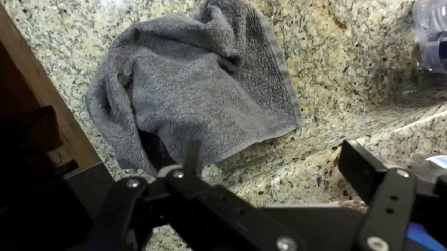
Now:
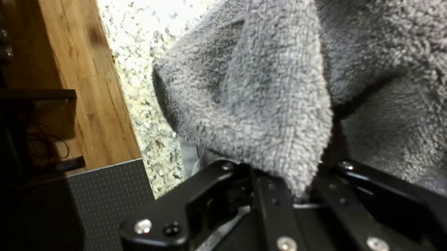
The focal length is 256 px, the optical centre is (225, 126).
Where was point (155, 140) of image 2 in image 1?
[109, 154]
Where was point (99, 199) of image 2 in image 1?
[97, 192]
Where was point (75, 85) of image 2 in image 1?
[51, 102]
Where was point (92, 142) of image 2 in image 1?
[79, 146]
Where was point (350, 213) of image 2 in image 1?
on the gripper
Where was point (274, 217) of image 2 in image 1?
on the gripper
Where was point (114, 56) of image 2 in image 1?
[72, 112]
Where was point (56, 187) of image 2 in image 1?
[58, 189]
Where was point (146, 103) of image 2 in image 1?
[98, 135]
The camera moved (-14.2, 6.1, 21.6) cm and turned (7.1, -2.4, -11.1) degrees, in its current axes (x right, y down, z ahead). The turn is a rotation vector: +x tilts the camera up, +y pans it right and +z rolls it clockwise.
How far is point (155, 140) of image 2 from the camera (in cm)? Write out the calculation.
Match in image 1: (109, 154)
Lens distortion: small
Without the rotation = (109, 154) rotated by (-7.1, 2.4, 11.1) degrees = (114, 164)
Disparity in x = 114 − 155 = -41 px
Pixels from centre = 114 − 225 = -111 px
Depth = (focal length × move right − pixels from centre × move ahead) / disparity = (256 × (-14.2) − (-111) × 21.6) / (-41) = (-3635.2 − (-2397.6)) / (-41) = -1237.6 / (-41) = 30.2 cm
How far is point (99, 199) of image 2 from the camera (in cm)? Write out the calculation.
Match in image 1: (97, 192)
Lens distortion: small
Without the rotation = (97, 192) rotated by (-7.1, 2.4, 11.1) degrees = (93, 199)
Disparity in x = 93 − 99 = -6 px, too small to triangulate
Depth by eye ≈ 128.3 cm
